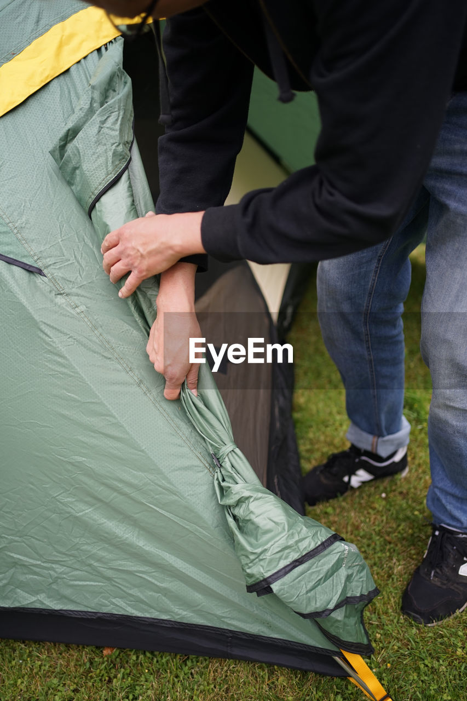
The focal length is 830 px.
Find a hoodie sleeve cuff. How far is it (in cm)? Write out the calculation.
Location: (221, 233)
Edge pixels: (217, 207), (224, 262)
Size in the image = sqrt((224 - 217)^2 + (262 - 207)^2) = 55 px
Actual size ≈ 9.1 cm
Distance = focal length * actual size / size in the image = 830 * 9.1 / 55 = 137.3 cm
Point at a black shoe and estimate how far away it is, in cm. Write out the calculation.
Location: (349, 472)
Edge pixels: (301, 488), (405, 454)
Size in the image = sqrt((405 - 301)^2 + (488 - 454)^2) = 109 px
Actual size ≈ 28.3 cm
Distance = focal length * actual size / size in the image = 830 * 28.3 / 109 = 215.5 cm
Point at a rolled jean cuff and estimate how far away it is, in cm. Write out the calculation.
Location: (379, 441)
Edge pixels: (347, 440), (408, 438)
Size in the image = sqrt((408 - 347)^2 + (440 - 438)^2) = 61 px
Actual size ≈ 15.4 cm
Distance = focal length * actual size / size in the image = 830 * 15.4 / 61 = 209.5 cm
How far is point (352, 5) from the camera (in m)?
1.147
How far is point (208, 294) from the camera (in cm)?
226.8
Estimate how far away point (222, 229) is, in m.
1.361
